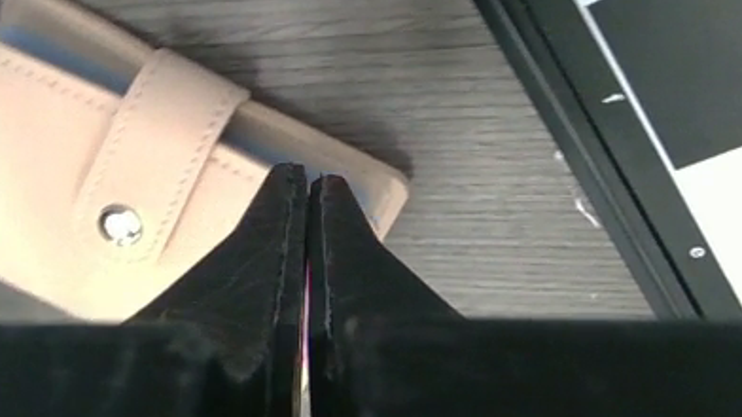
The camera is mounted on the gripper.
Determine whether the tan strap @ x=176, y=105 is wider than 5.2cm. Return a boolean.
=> False
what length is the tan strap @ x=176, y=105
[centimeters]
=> Around 4.7cm
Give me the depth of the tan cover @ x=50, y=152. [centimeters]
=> Around 18.2cm
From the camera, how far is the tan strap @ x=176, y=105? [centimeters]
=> Around 17.1cm
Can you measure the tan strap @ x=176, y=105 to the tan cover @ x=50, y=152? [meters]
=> Around 0.034m
